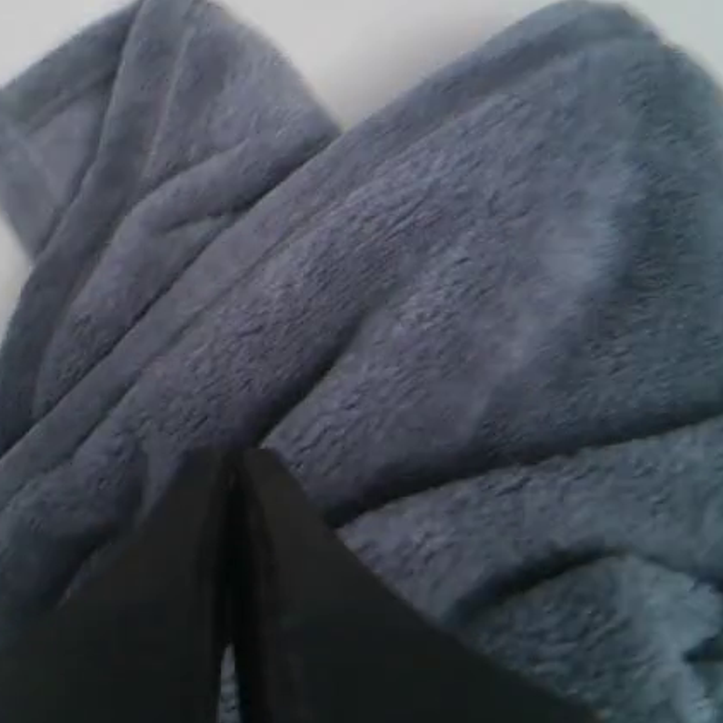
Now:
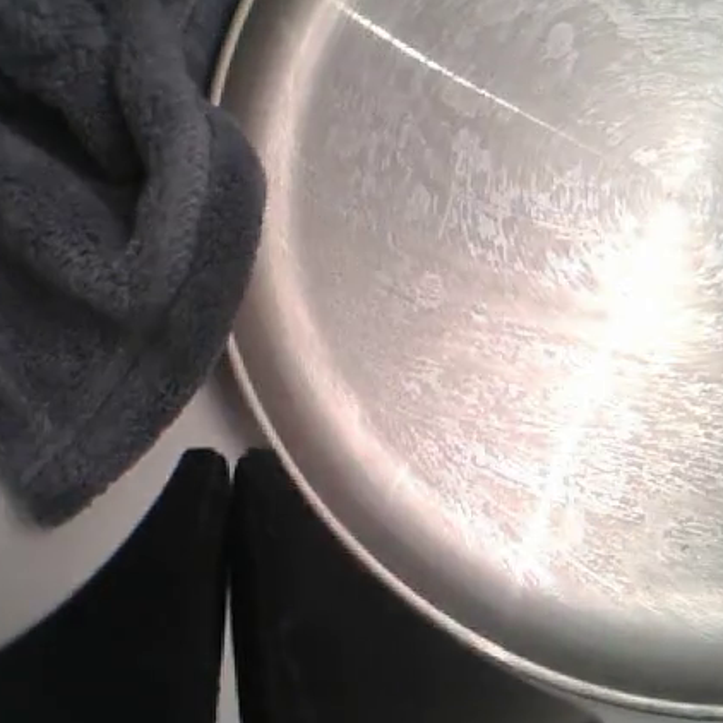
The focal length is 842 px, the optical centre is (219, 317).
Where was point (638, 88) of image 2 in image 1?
out of view
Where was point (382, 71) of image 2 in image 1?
out of view
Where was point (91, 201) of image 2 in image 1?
out of view
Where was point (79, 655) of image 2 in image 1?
on the gripper
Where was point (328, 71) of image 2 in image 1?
out of view
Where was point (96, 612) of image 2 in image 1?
on the gripper
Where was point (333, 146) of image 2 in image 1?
out of view
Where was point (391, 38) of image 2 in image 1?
out of view
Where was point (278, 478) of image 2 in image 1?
on the gripper
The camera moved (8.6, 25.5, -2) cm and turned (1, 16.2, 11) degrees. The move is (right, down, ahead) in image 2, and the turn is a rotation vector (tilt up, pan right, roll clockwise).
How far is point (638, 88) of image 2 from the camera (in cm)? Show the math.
Match in image 1: out of view, so can't triangulate
Estimated depth ≈ 24.1 cm
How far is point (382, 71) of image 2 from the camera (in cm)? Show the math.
Match in image 1: out of view, so can't triangulate
Estimated depth ≈ 24.2 cm
